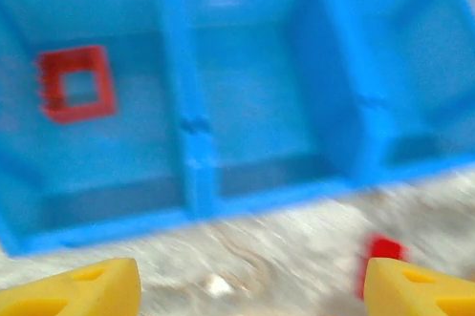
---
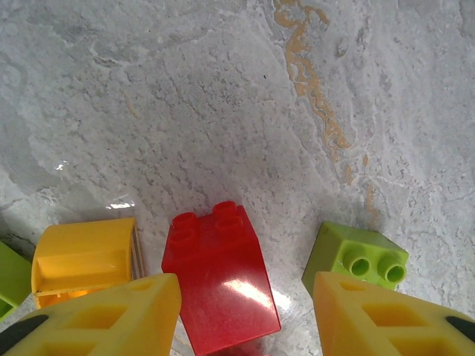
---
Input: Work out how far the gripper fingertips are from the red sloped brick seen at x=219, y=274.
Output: 0.4 inches
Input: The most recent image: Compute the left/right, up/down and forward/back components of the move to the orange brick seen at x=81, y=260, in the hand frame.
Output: 2.2 inches left, then 0.1 inches up, then 0.3 inches forward
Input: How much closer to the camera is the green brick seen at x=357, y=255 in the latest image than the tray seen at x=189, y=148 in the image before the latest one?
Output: 6.6 inches
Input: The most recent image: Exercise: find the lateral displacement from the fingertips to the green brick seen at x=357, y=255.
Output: 1.7 inches right
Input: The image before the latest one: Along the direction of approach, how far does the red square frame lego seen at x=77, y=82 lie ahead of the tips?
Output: 11.9 inches
